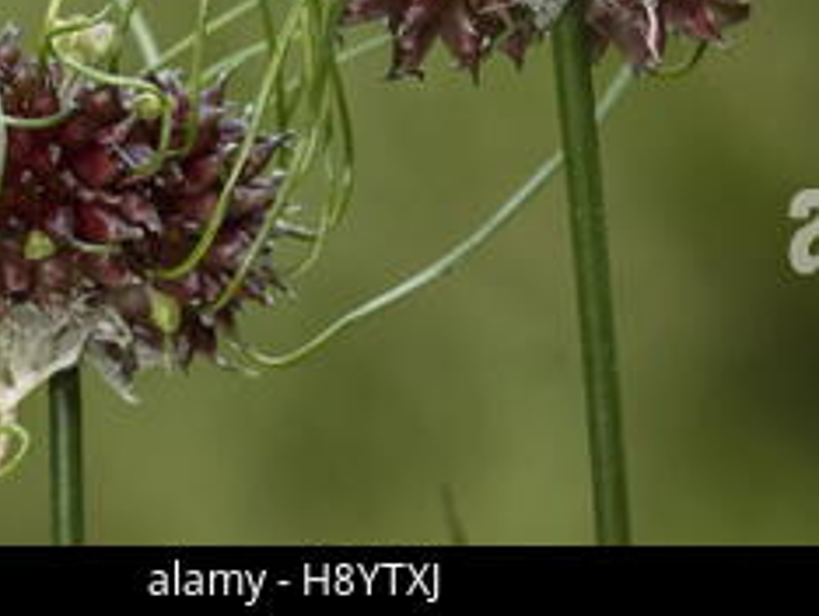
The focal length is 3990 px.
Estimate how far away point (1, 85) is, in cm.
28.6
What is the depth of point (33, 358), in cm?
28.4
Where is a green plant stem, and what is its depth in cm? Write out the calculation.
Position in the image: (589, 274)
Edge pixels: (568, 8), (617, 540)
Size in pixels = sqrt((617 - 568)**2 + (540 - 8)**2) = 534 px
True size ~ 3.7 cm
Distance from the camera = focal length * true size / size in pixels = 3990 * 3.7 / 534 = 27.6 cm
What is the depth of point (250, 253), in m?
0.283
